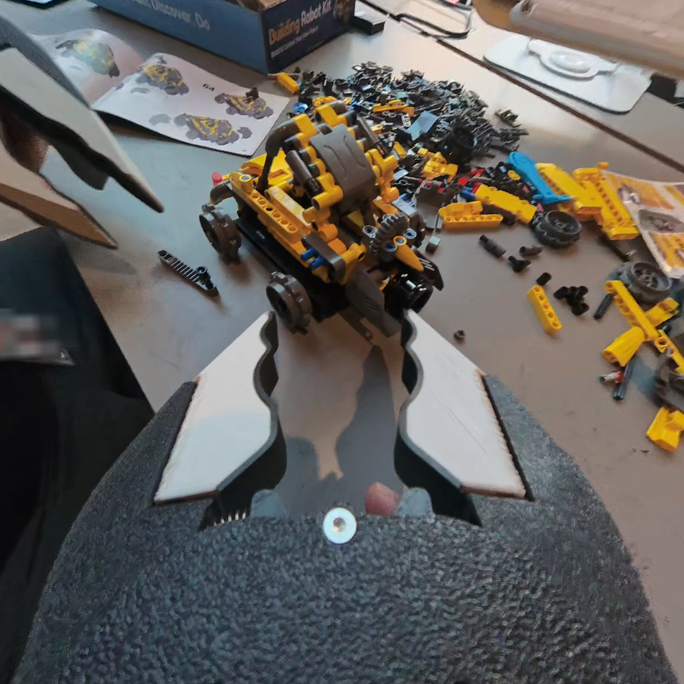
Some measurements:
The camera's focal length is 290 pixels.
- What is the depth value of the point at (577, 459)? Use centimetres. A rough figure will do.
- 17 cm
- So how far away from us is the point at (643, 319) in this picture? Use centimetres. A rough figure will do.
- 22 cm
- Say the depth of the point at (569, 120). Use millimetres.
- 378 mm
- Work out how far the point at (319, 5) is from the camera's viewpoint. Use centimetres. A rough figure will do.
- 38 cm
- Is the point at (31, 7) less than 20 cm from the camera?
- No
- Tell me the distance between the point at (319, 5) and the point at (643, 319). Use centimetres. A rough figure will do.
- 53 cm
